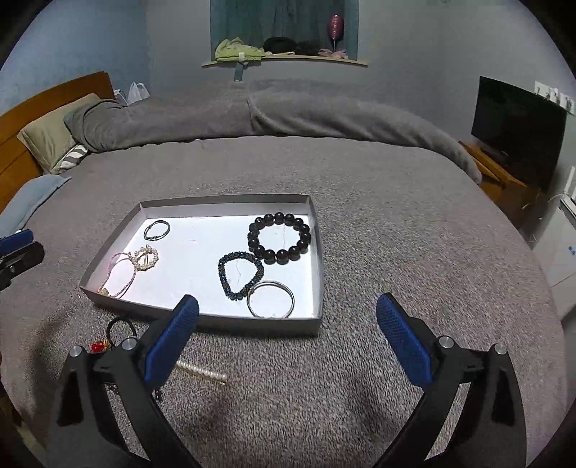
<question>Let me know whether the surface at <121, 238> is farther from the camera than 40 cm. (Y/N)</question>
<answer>N</answer>
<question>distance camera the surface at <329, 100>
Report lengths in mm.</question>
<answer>about 617 mm</answer>
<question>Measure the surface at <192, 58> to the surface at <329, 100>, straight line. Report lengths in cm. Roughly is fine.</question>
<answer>about 197 cm</answer>
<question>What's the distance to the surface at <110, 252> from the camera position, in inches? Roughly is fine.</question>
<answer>about 10 in</answer>
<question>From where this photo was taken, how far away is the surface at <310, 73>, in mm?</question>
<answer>about 1714 mm</answer>
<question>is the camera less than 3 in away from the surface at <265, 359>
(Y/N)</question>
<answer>N</answer>
